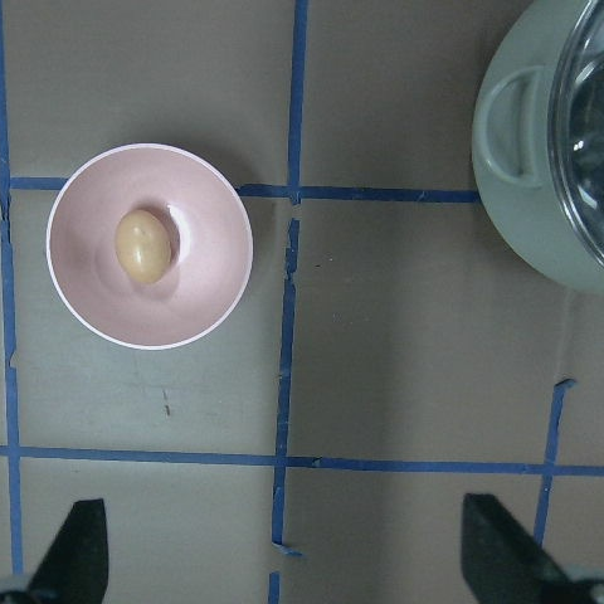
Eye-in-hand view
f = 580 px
If this image were split down the middle into two tiles, which tile would hold the egg at (140, 238), right or left?
left

Does moving the egg at (140, 238) to the image centre require increasing its x-coordinate?
yes

In a left-to-right scan of the image, is the pink bowl at (160, 179) met before or after the midpoint?
before

